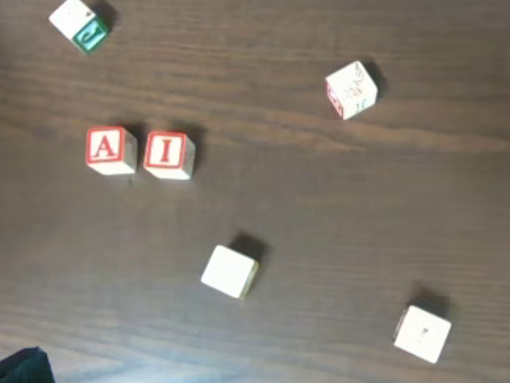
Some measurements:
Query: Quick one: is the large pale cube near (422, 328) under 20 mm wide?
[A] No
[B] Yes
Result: A
